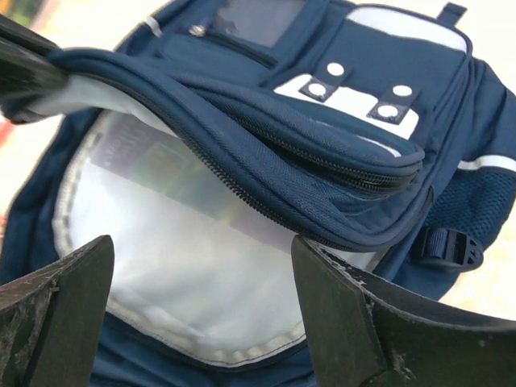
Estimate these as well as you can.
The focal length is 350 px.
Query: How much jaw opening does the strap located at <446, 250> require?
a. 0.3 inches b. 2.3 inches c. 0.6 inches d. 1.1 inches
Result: d
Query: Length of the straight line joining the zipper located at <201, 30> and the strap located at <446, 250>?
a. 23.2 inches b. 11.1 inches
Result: b
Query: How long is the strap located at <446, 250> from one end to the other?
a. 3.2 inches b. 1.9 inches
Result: b
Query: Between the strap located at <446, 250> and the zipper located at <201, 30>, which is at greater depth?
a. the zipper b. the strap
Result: a
